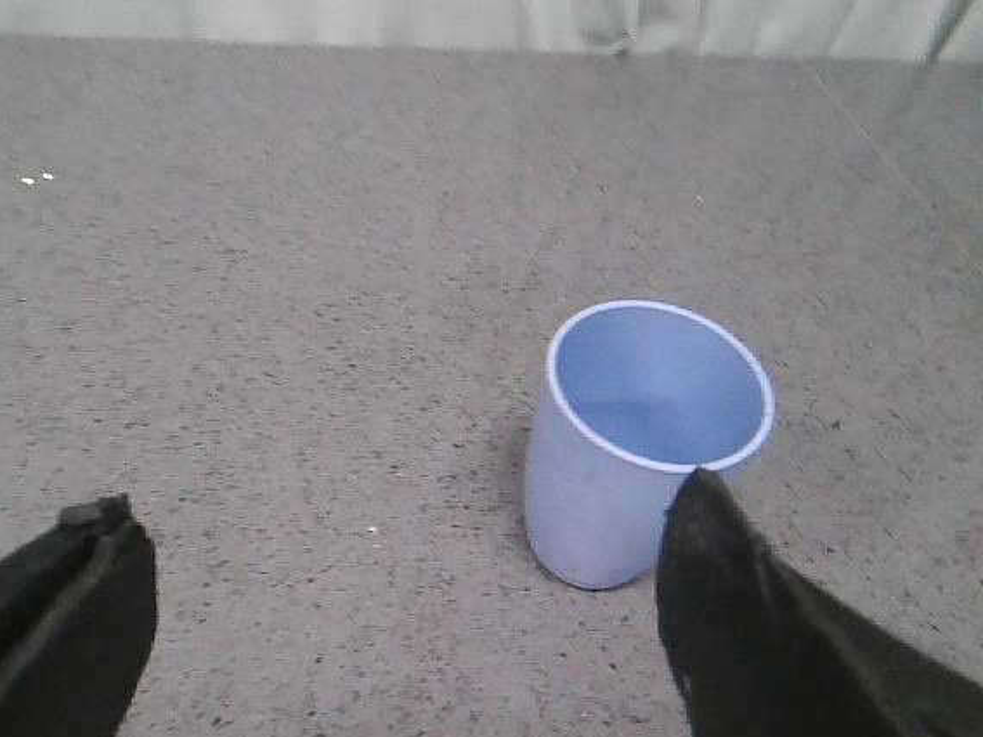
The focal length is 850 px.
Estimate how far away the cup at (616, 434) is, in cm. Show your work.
Actual size: about 11.2 cm
Edges: (527, 534), (716, 324)
Size in pixels = sqrt((716 - 527)^2 + (534 - 324)^2) = 283 px
Distance from the camera = focal length * actual size / size in pixels = 850 * 11.2 / 283 = 33.6 cm
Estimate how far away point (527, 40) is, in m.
0.68
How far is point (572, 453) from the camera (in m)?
0.28
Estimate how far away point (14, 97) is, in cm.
56.4
